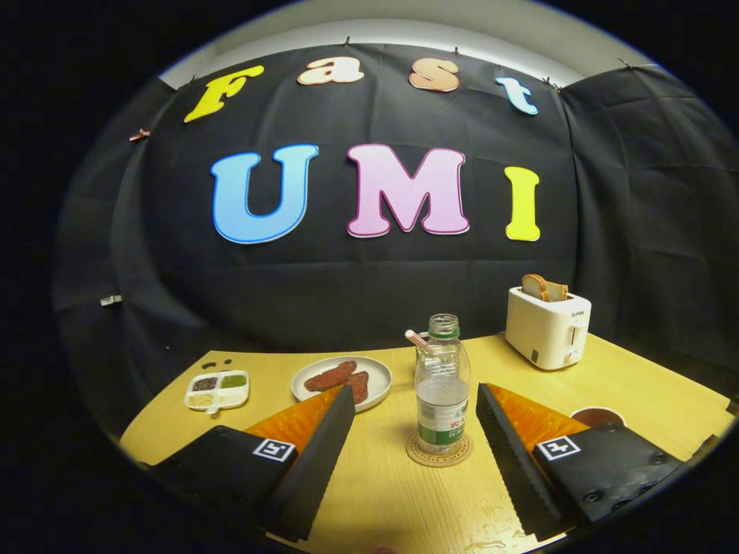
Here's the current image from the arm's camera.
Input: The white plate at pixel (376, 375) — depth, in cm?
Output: Approximately 48.9 centimetres.
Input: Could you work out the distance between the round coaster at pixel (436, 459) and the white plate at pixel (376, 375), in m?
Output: Approximately 0.266 metres.
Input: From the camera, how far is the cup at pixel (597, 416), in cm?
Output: Approximately 14.7 centimetres.
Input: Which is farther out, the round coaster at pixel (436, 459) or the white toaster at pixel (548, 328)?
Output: The white toaster.
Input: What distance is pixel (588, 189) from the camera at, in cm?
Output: Approximately 74.4 centimetres.
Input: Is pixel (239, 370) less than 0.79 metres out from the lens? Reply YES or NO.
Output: YES.
